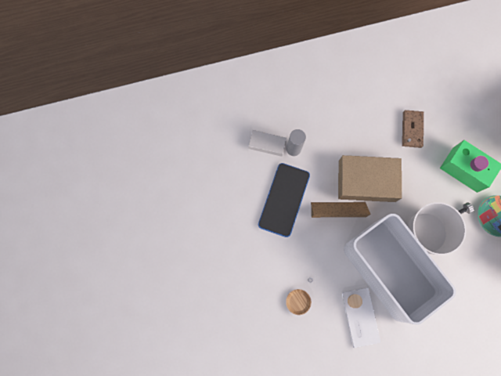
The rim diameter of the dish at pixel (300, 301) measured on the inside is 5.0 centimetres.
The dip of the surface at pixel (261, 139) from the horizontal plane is 0°.
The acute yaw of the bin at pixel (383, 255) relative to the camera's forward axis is 39°.
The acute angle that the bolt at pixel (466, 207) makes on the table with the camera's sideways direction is 27°.
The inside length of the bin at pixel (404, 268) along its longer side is 19.0 centimetres.
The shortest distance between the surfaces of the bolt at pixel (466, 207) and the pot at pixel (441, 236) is 2.0 centimetres.
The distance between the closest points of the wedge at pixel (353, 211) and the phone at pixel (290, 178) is 2.0 centimetres.
